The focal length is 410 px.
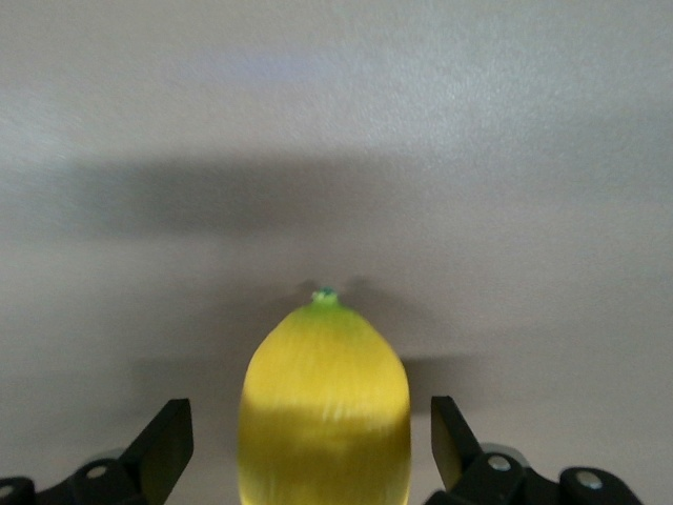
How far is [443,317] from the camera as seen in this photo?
0.16 metres

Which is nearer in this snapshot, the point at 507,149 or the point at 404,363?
the point at 507,149

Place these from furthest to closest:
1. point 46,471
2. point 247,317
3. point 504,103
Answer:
point 46,471 → point 247,317 → point 504,103

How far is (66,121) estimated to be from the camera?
144 millimetres

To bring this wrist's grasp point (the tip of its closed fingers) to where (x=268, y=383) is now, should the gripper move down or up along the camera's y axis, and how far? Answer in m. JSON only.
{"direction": "up", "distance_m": 0.020}

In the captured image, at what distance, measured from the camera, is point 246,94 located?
14.1 cm

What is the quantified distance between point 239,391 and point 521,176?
0.462 feet

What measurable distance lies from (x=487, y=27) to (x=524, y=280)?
92 mm

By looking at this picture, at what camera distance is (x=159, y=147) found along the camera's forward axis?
146 mm

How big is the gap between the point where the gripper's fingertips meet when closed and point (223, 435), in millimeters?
46

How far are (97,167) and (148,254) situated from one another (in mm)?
36

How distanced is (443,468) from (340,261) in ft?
0.26

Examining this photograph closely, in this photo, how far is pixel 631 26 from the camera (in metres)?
0.14

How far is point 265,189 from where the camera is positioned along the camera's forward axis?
0.15m

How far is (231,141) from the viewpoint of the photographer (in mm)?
146

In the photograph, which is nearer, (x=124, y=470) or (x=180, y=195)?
(x=124, y=470)

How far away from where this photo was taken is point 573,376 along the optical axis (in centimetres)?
16.8

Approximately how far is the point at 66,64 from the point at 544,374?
0.706 ft

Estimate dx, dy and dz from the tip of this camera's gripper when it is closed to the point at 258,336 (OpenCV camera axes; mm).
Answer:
(-22, -27, 1)

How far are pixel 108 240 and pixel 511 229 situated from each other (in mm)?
153

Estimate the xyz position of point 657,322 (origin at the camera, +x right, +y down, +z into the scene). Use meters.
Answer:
(0.128, 0.027, 0.161)

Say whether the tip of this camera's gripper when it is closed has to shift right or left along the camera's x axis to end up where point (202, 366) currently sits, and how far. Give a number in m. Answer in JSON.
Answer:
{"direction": "left", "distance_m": 0.046}

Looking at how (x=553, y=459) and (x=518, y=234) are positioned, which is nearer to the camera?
(x=518, y=234)

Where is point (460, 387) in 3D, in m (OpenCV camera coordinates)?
(0.051, 0.056, 0.170)

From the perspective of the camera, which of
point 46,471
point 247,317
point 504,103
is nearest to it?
point 504,103

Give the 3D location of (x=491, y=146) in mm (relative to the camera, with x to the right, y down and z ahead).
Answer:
(55, -38, 145)

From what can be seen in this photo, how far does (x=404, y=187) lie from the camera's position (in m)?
0.15
